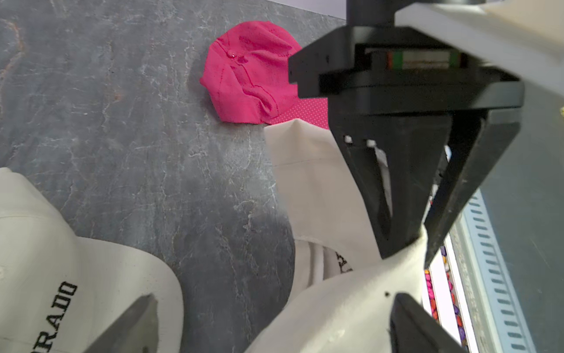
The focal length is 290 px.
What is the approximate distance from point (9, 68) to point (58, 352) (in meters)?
0.36

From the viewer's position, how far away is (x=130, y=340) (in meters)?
0.08

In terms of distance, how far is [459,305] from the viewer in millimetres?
372

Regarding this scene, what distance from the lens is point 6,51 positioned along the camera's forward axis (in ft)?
1.24

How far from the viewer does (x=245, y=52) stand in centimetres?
46.0

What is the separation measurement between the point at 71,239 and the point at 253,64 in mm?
309

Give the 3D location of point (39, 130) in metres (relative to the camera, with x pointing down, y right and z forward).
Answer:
(-0.053, -0.295, 0.341)

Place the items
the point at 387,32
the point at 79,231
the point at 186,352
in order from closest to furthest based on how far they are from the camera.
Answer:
the point at 387,32 < the point at 186,352 < the point at 79,231

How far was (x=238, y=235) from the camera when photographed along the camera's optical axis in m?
0.34

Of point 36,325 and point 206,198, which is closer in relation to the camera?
point 36,325

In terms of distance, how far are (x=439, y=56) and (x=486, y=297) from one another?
1.282ft

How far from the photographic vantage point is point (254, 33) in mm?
445

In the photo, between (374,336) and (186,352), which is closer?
(374,336)

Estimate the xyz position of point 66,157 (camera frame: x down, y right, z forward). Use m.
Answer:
(-0.022, -0.254, 0.335)

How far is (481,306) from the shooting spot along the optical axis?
1.238ft

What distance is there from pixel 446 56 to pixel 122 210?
334mm

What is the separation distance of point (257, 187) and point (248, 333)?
149 mm

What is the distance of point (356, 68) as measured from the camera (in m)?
0.09

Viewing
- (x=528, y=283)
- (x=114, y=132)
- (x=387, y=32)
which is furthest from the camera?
(x=528, y=283)

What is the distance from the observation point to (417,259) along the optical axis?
119 mm

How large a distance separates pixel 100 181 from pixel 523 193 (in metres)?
0.60

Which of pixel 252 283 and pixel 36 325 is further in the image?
pixel 252 283

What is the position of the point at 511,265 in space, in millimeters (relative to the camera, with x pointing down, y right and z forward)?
(106, 300, 414)
